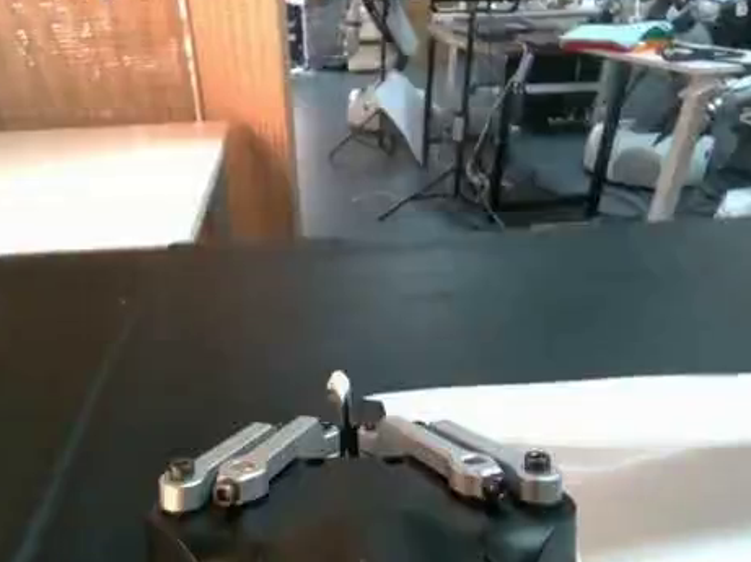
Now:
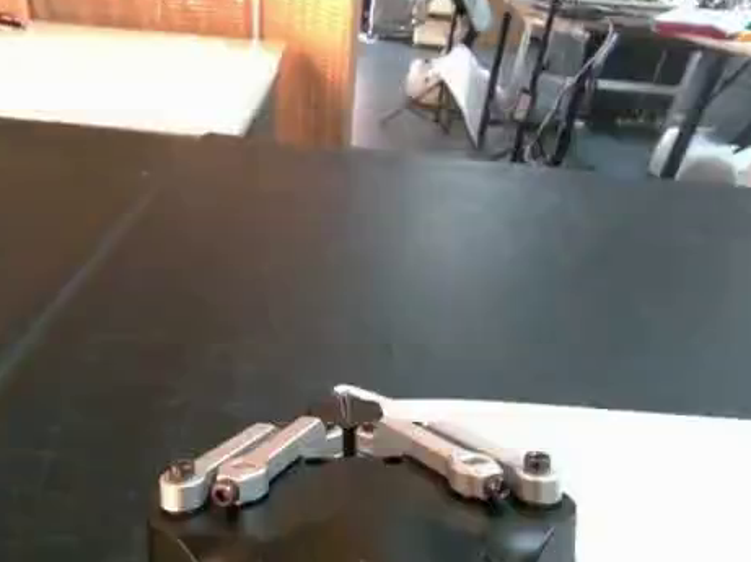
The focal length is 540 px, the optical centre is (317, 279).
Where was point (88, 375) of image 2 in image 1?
[109, 515]
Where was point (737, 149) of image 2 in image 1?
[658, 137]
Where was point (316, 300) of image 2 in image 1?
[286, 407]
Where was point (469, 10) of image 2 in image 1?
[396, 37]
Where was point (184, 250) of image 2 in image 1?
[169, 375]
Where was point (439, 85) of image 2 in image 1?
[378, 113]
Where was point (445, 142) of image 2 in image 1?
[391, 166]
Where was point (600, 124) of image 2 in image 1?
[534, 126]
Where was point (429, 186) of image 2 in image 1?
[370, 270]
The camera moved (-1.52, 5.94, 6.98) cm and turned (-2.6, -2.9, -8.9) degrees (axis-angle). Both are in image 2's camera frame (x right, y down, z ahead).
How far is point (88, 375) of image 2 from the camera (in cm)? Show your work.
Match in image 1: (109, 515)
Lens distortion: small
With the camera's turn undone = (109, 515) rotated by (2.6, 2.9, 8.9) degrees = (112, 451)
Disparity in y = 451 - 375 = 76 px
Pixels from centre = 451 - 279 = 172 px
Depth = (focal length * move down - pixels from centre * move ahead) / disparity = (540 * 5.94 - 172 * 6.98) / 76 = (3207.6 - 1200.56) / 76 = 2007.04 / 76 = 26.4 cm
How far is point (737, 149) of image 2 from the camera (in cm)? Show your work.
Match in image 1: (658, 137)
Lens distortion: small
With the camera's turn undone = (658, 137) rotated by (2.6, 2.9, 8.9) degrees = (723, 165)
Disparity in y = 165 - 149 = 16 px
Pixels from centre = 165 - 279 = -114 px
Depth = (focal length * move down - pixels from centre * move ahead) / disparity = (540 * 5.94 - (-114) * 6.98) / 16 = (3207.6 - (-795.72)) / 16 = 4003.32 / 16 = 250.2 cm
